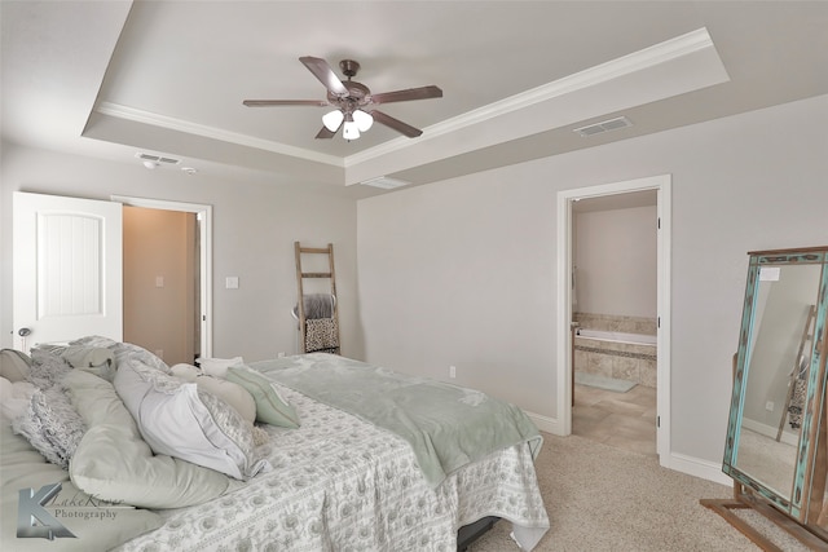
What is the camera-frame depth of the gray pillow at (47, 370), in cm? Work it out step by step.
Edges: (46, 345), (46, 388)
Actual size across the line of sight ≈ 17.0 cm
Apparent size = 388 - 345 = 43 px
Focal length ≈ 410 px
Distance = focal length × actual size / apparent size = 410 × 17.0 / 43 = 162.1 cm
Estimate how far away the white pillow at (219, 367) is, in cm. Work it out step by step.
Edges: (195, 361), (243, 361)
Actual size across the line of sight ≈ 26.0 cm
Apparent size = 243 - 195 = 48 px
Distance = focal length × actual size / apparent size = 410 × 26.0 / 48 = 222.1 cm
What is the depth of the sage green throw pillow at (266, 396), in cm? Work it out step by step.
Edges: (232, 366), (289, 428)
Actual size across the line of sight ≈ 38.2 cm
Apparent size = √((289 - 232)² + (428 - 366)²) = 84 px
Distance = focal length × actual size / apparent size = 410 × 38.2 / 84 = 186.5 cm
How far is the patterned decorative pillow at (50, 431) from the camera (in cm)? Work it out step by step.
Edges: (14, 384), (79, 442)
Actual size across the line of sight ≈ 26.1 cm
Apparent size = √((79 - 14)² + (442 - 384)²) = 87 px
Distance = focal length × actual size / apparent size = 410 × 26.1 / 87 = 123.0 cm
